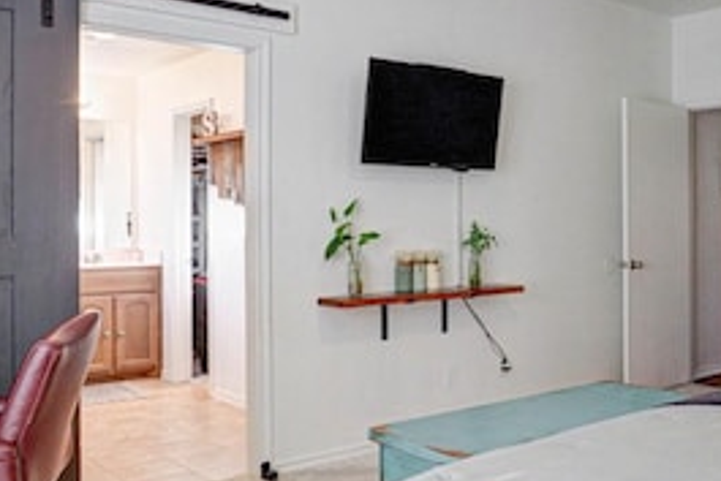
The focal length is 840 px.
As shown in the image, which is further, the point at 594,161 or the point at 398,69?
the point at 594,161

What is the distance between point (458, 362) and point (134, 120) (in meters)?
3.77

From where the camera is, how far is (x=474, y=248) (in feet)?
16.2

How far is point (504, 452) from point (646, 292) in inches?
151

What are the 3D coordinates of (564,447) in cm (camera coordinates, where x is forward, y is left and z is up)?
(208, -52, -52)

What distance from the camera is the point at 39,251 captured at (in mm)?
3576

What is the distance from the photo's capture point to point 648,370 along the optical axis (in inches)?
218

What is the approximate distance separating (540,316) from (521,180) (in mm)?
887

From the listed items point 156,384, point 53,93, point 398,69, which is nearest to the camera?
point 53,93

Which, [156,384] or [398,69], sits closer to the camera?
[398,69]

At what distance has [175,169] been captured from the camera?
663 centimetres

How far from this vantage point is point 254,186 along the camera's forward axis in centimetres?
421

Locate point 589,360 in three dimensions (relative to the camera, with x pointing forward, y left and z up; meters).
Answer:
(5.56, -1.56, -0.81)

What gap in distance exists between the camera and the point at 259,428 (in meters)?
4.22

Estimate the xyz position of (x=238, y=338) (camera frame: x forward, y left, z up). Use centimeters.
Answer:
(575, 76, -63)

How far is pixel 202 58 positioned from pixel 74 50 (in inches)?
106

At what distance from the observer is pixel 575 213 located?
546 cm

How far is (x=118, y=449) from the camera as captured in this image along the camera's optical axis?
4.77 meters

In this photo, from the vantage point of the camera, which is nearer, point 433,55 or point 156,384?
point 433,55

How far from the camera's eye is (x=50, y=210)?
11.8ft

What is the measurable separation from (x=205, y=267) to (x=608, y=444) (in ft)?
15.2

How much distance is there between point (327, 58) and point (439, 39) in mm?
756

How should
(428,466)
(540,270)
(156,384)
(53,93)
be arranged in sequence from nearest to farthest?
(428,466) → (53,93) → (540,270) → (156,384)
